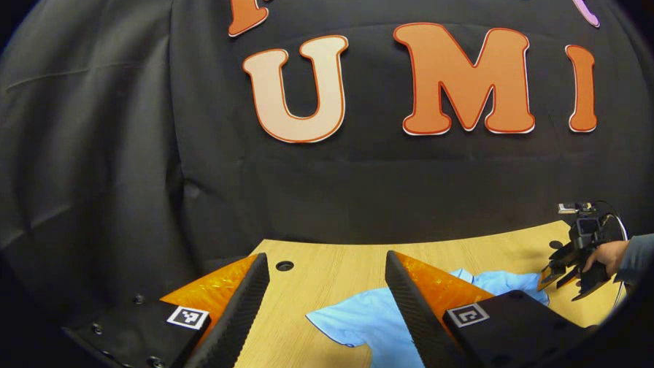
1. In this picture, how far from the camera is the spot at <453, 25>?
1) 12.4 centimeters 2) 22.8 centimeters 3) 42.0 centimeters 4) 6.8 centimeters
3) 42.0 centimeters
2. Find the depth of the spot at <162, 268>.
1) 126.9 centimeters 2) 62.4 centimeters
2) 62.4 centimeters
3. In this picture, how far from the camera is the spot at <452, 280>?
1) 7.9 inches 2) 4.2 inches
2) 4.2 inches
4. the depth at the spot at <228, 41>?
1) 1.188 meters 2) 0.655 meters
2) 0.655 meters
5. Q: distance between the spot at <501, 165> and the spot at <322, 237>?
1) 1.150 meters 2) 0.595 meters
2) 0.595 meters
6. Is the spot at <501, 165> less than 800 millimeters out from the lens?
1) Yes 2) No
1) Yes
